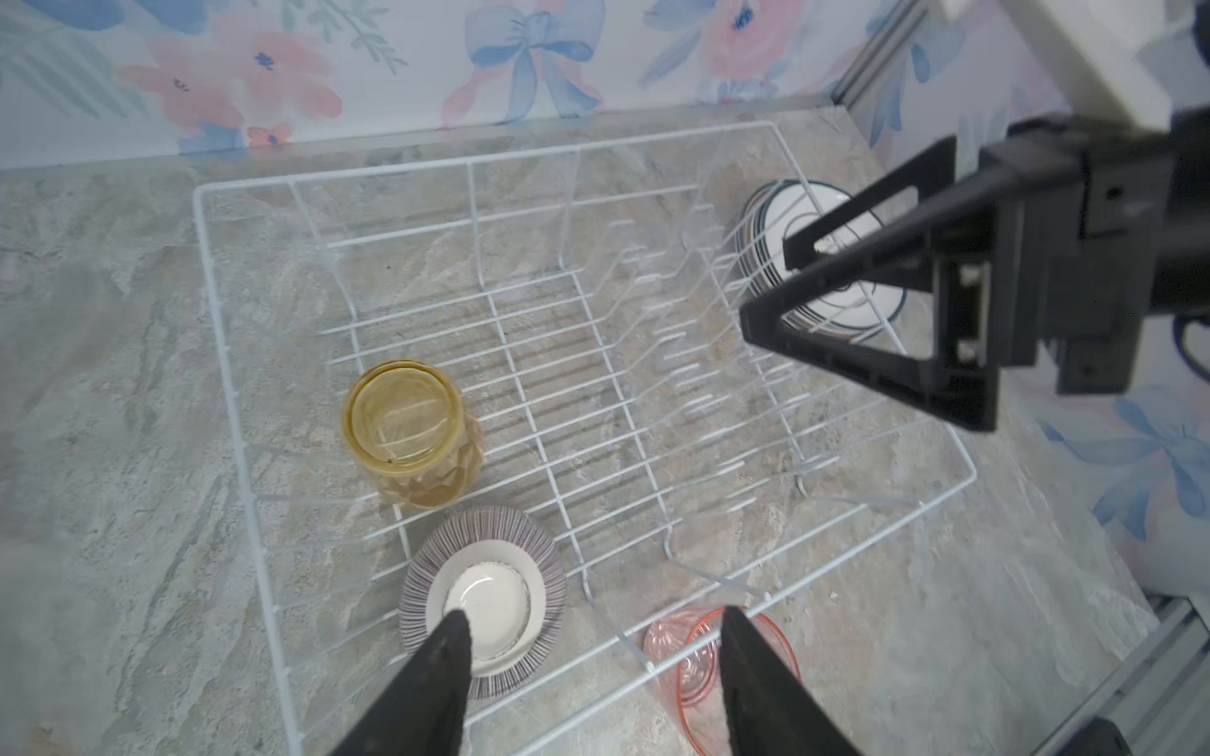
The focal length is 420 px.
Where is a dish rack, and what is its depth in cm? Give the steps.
Pixel: (712, 470)
Edges: (553, 146), (645, 715)
Size in the image = sqrt((645 - 553)^2 + (715 - 146)^2) = 576 px
True size: about 51.0 cm
Depth = focal length * true size / size in the image = 420 * 51.0 / 576 = 37.2 cm
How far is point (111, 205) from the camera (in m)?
0.344
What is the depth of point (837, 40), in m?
0.578
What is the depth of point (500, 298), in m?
0.399
